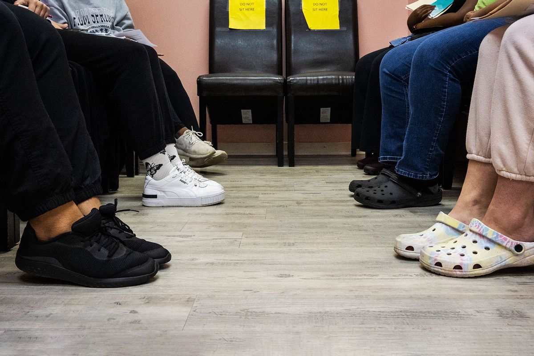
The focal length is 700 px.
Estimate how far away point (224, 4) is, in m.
3.819
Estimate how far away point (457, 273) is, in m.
1.467
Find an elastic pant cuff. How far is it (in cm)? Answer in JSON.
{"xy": [44, 206], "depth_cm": 139.8}
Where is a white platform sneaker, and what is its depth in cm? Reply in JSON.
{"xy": [180, 192], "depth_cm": 223.1}
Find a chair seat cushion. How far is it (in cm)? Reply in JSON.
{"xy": [240, 84], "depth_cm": 325.2}
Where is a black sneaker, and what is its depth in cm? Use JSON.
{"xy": [84, 256], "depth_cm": 142.8}
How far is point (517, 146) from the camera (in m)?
1.419
